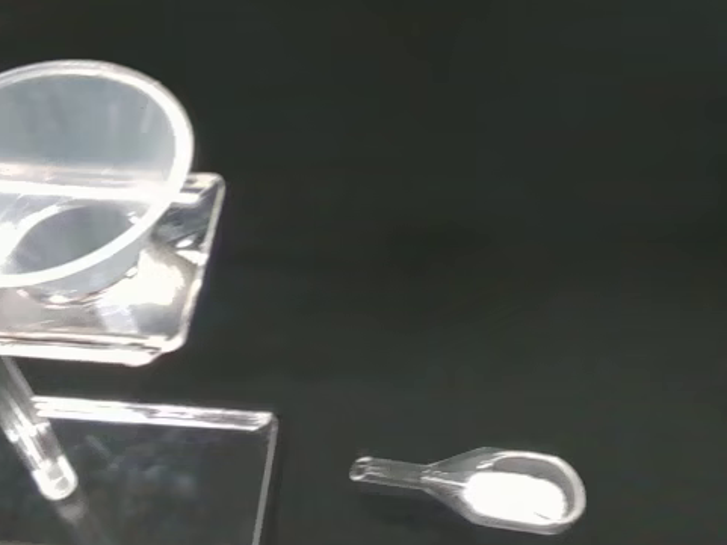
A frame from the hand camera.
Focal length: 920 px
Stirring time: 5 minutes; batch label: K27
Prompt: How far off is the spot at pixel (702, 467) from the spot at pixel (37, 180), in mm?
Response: 333 millimeters

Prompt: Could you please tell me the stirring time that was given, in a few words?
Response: 5 minutes

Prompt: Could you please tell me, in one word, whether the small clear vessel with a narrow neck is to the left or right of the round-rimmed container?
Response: Right

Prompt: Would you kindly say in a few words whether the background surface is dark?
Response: Yes, it is dark.

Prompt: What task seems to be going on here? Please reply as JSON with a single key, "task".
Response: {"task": "handling clear labware, possibly to transfer a white substance"}

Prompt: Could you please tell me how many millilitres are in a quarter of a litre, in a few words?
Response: 250 millilitres

